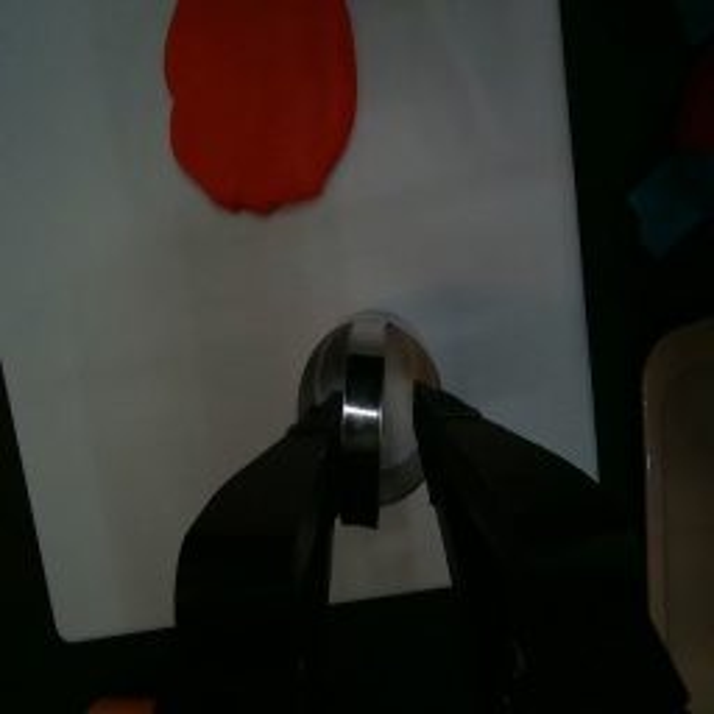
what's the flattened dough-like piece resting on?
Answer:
It's resting on the cutting board.
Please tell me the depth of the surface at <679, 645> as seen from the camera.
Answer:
193 mm
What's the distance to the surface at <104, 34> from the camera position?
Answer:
190 mm
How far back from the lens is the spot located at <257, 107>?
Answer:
183 mm
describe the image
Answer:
A dim wrist-cam view of two black gripper fingers at a shiny round metal tool over a white board, with a flat red-orange piece of what looks like dough near the top and part of a light-coloured tray at the right edge.
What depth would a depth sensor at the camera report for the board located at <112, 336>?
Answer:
205 mm
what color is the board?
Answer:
The board is white, though it looks greyish in the dim light.
